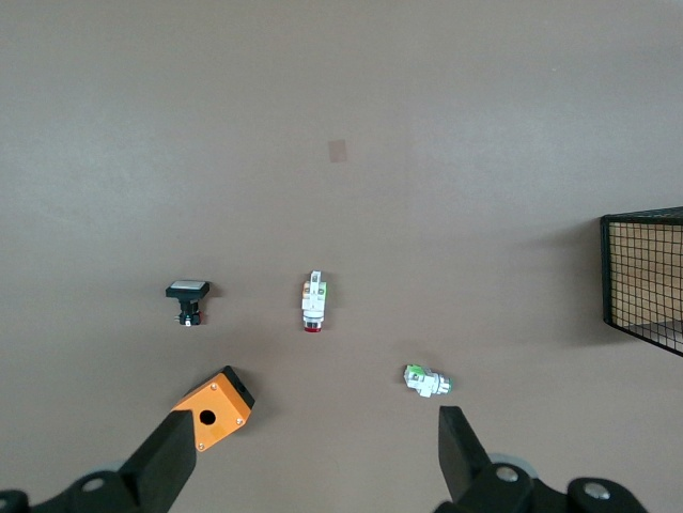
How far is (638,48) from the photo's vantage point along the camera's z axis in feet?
1.799

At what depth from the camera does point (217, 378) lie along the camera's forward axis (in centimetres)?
55.5

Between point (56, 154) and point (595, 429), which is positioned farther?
point (595, 429)

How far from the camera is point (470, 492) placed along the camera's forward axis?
3.94 inches

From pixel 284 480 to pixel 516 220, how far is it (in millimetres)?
518

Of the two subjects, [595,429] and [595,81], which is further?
[595,429]

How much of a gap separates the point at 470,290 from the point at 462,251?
0.057 m

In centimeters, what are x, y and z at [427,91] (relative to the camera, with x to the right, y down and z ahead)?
(11.5, -22.3, 55.7)

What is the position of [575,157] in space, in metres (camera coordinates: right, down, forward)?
(0.323, -0.137, 0.566)

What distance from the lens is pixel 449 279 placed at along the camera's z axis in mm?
589

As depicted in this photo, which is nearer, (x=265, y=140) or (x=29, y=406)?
(x=265, y=140)

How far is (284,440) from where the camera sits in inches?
24.46

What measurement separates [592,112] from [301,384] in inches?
21.98

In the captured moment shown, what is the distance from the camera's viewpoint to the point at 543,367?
0.603 metres

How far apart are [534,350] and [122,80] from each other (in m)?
0.691

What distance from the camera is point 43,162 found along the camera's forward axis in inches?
22.61

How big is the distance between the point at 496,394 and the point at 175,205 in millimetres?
539

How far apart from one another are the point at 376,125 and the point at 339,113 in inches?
2.09

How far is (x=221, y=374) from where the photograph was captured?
1.879 feet

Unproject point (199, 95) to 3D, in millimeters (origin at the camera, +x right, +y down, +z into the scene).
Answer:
(-192, -217, 561)

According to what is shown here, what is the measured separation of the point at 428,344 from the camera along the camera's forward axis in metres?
0.601
